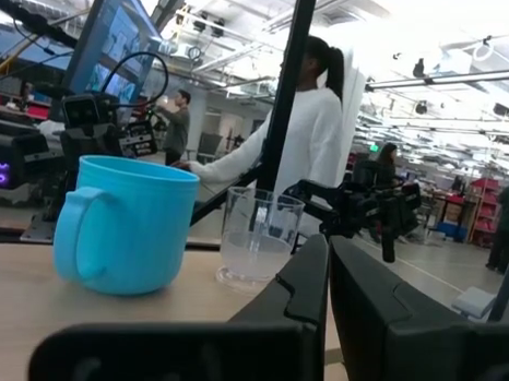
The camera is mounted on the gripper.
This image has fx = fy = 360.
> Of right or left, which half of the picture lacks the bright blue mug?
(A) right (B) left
(A)
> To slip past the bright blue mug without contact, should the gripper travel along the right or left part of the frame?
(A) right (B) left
(A)
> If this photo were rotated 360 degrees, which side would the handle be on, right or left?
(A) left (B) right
(A)
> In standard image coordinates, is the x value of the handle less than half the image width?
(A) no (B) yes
(B)
